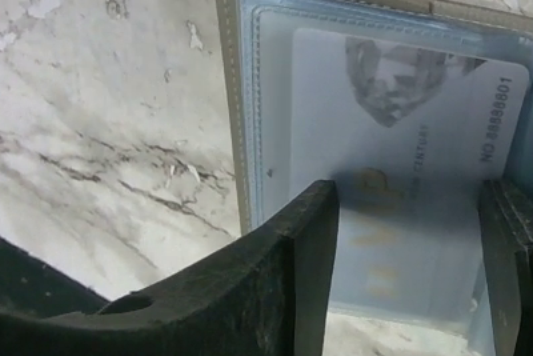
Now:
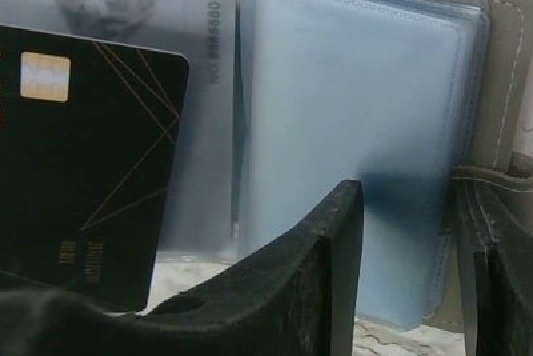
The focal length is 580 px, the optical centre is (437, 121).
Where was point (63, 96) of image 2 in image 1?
moved
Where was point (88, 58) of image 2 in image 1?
moved
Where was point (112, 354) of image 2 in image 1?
on the gripper
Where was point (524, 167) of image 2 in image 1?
out of view
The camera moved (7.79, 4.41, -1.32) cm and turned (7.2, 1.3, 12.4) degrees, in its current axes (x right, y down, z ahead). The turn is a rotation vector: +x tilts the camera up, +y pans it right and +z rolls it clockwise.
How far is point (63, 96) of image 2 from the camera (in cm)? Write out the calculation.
Match in image 1: it moved, so can't triangulate
Estimated depth ~ 12.6 cm
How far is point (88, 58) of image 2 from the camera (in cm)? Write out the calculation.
Match in image 1: it moved, so can't triangulate
Estimated depth ~ 12.3 cm
